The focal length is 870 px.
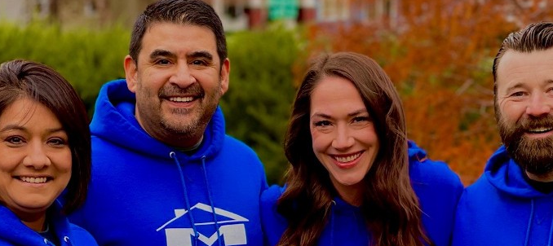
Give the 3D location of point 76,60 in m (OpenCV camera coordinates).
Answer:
(-1.91, -0.60, 8.34)

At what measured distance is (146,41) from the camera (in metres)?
3.87

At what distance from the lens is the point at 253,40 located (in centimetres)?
930

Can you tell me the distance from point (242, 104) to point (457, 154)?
3495mm

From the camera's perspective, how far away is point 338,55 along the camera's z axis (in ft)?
12.5

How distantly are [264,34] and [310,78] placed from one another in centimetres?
564

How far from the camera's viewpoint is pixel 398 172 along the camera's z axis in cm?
380

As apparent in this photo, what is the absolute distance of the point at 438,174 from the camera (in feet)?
12.8

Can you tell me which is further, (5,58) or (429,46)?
(5,58)

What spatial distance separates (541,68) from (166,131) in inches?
63.3

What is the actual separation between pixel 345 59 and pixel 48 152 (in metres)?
1.32

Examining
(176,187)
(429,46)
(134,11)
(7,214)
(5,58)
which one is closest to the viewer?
(7,214)

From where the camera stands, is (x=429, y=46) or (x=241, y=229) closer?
(x=241, y=229)

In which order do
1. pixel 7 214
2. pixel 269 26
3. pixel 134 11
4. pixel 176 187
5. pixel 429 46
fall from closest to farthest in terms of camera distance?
pixel 7 214, pixel 176 187, pixel 429 46, pixel 269 26, pixel 134 11

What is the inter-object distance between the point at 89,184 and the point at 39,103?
57cm

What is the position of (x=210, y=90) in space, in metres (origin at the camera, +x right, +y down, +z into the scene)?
(-0.29, -0.15, 3.88)

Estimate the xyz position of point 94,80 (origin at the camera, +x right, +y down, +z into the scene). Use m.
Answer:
(-1.71, -0.40, 8.23)

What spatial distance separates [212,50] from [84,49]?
16.2 ft

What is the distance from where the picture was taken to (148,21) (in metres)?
3.90

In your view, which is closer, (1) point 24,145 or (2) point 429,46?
(1) point 24,145

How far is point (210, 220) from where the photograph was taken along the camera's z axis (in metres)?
3.90

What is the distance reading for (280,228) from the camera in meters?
3.99

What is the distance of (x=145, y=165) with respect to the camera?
391 centimetres
